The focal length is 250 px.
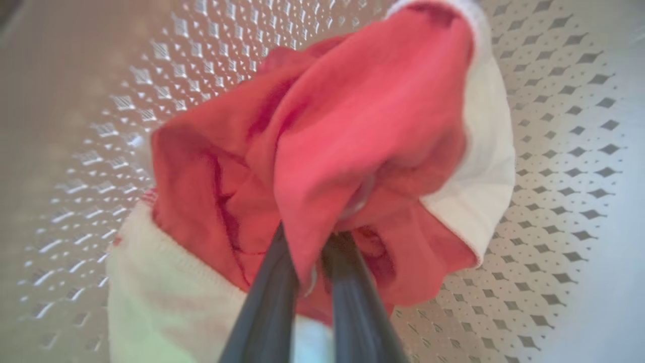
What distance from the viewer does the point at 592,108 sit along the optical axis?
0.120 metres

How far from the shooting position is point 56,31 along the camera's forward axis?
177 millimetres

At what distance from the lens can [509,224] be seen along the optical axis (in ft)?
0.522

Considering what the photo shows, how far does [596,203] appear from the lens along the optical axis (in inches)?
4.86

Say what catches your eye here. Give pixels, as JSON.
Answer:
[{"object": "clothing", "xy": [373, 111]}]

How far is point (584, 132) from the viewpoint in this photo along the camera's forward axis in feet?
0.419

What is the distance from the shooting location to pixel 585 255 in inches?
4.70

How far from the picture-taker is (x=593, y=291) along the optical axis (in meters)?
0.112

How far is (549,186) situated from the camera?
0.474 ft
